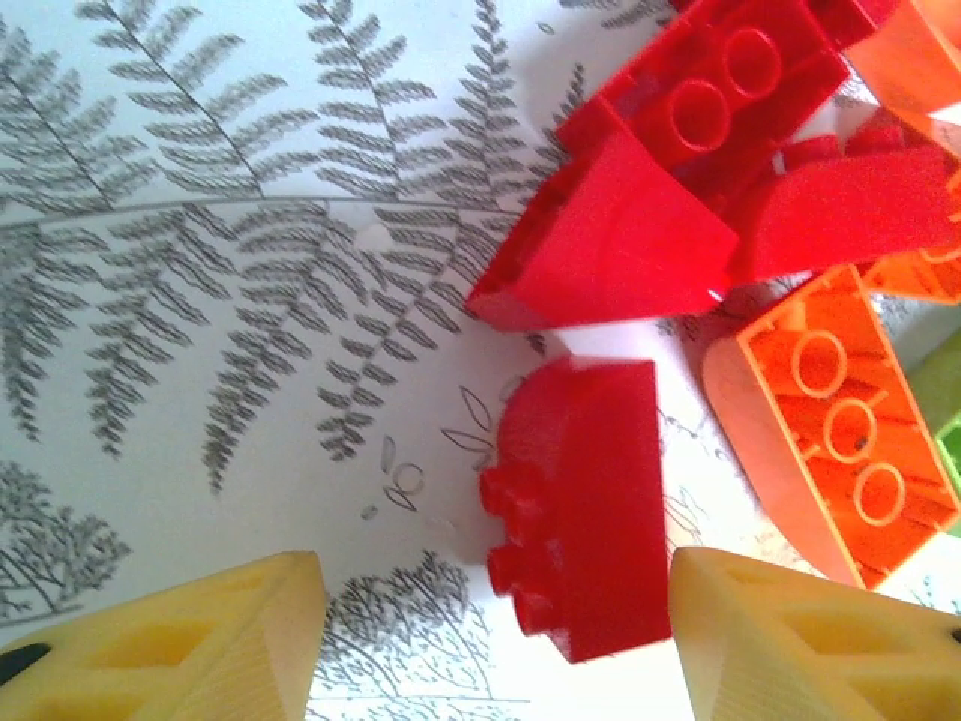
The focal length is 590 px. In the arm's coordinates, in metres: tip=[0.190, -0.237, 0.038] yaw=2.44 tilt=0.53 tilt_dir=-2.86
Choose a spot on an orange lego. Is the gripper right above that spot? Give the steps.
Orange lego: at (808, 394)
Where the gripper would land: (456, 530)
Error right in the image ≈ 0.066 m
Error up in the image ≈ 0.026 m
Image right, in the arm's axes = (cos(yaw), sin(yaw)) = (cos(2.44), sin(2.44)) = (-0.764, 0.645)
Image up, in the arm's axes = (-sin(yaw), cos(yaw)) = (-0.645, -0.764)
Move = error right × image right + error up × image up = 0.066 × (-0.764, 0.645) + 0.026 × (-0.645, -0.764) = (-0.067, 0.023) m
Target = tip + move = (0.190, -0.237) + (-0.067, 0.023) = (0.123, -0.214) m
Length of the move = √((-0.067)² + 0.023²) = 0.071 m
Lined up (within 0.02 m)? 0.071 ≥ 0.02, so no
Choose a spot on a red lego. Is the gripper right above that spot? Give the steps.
Red lego: at (575, 491)
Where the gripper would land: (456, 530)
Error right in the image ≈ 0.011 m
Error up in the image ≈ 0.013 m
Image right, in the arm's axes = (cos(yaw), sin(yaw)) = (cos(2.44), sin(2.44)) = (-0.764, 0.645)
Image up, in the arm's axes = (-sin(yaw), cos(yaw)) = (-0.645, -0.764)
Move = error right × image right + error up × image up = 0.011 × (-0.764, 0.645) + 0.013 × (-0.645, -0.764) = (-0.017, -0.003) m
Target = tip + move = (0.190, -0.237) + (-0.017, -0.003) = (0.173, -0.240) m
Length of the move = √((-0.017)² + (-0.003)²) = 0.017 m
Lined up (within 0.02 m)? 0.017 < 0.02, so yes
